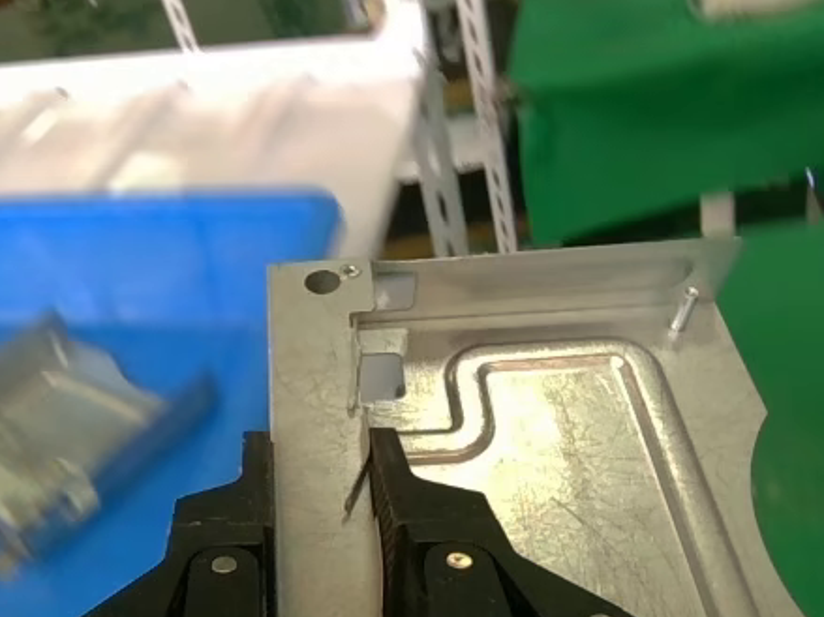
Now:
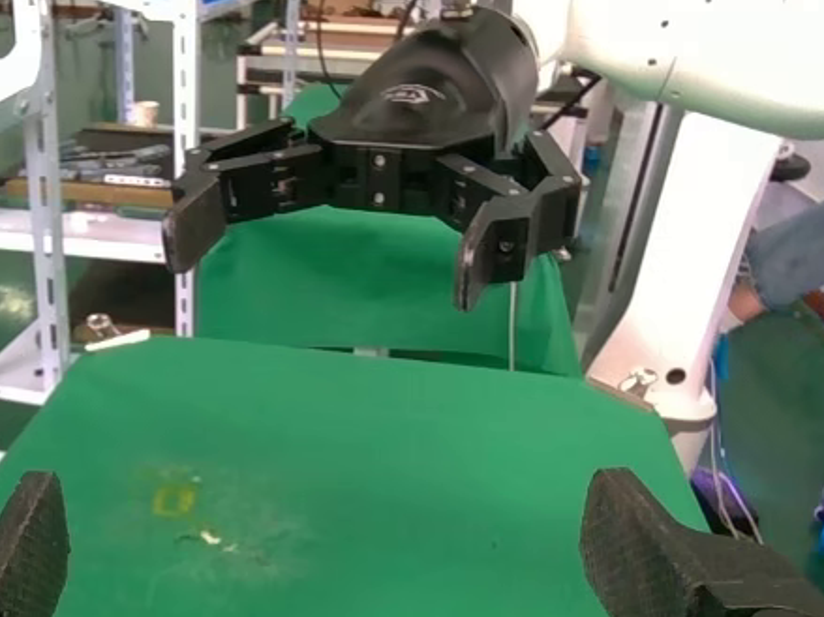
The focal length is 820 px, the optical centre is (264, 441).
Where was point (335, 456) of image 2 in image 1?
out of view
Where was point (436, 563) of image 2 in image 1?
out of view
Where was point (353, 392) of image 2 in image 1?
out of view
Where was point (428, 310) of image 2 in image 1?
[802, 127]
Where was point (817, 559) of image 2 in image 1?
out of view
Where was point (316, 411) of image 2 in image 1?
[794, 308]
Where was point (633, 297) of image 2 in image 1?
out of view
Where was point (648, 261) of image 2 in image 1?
out of view
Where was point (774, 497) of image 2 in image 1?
out of view
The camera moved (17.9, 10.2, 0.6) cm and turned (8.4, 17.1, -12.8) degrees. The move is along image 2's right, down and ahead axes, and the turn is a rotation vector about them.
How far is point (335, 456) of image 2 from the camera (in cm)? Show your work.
Match in image 1: out of view, so can't triangulate
Depth by eye ~ 72.5 cm
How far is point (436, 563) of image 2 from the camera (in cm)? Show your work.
Match in image 1: out of view, so can't triangulate
Depth by eye ~ 61.7 cm
